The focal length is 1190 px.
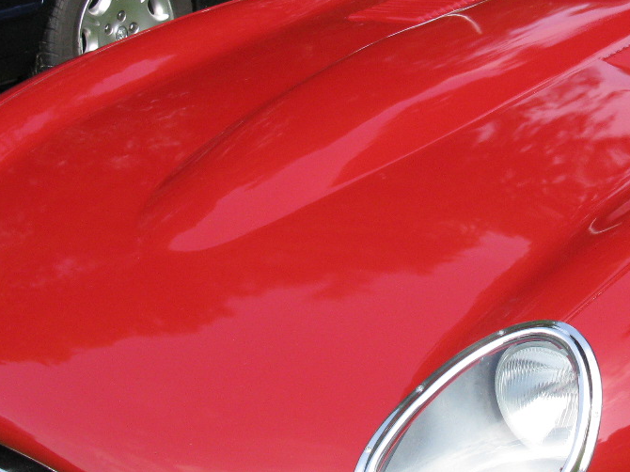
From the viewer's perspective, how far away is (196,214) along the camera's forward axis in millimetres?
2360

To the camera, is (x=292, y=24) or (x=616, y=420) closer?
(x=616, y=420)

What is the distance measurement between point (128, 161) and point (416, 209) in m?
0.69

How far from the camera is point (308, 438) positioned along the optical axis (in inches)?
75.9

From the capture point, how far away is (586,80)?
2608mm

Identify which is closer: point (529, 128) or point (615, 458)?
point (615, 458)

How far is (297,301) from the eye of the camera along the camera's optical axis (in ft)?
6.98

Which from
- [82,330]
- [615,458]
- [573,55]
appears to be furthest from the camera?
[573,55]

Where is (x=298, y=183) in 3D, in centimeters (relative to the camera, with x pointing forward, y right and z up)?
(238, -3, 10)

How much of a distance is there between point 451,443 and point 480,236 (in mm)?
433

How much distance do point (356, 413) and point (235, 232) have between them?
0.51m

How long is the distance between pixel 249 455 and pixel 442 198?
0.64 m

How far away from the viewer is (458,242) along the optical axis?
2.17 metres

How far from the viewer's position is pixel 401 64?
9.02 ft

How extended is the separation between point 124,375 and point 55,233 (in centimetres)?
46

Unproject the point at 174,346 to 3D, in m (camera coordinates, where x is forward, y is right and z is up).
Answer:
(2.11, -0.24, -0.19)

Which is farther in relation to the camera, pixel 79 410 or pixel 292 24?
pixel 292 24

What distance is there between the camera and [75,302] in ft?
7.38

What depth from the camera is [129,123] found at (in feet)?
9.11

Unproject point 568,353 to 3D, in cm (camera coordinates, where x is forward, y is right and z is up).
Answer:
(192, 41, -19)

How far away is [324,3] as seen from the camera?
338 cm

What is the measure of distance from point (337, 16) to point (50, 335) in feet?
4.55

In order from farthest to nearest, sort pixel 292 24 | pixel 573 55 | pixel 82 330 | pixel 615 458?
1. pixel 292 24
2. pixel 573 55
3. pixel 82 330
4. pixel 615 458
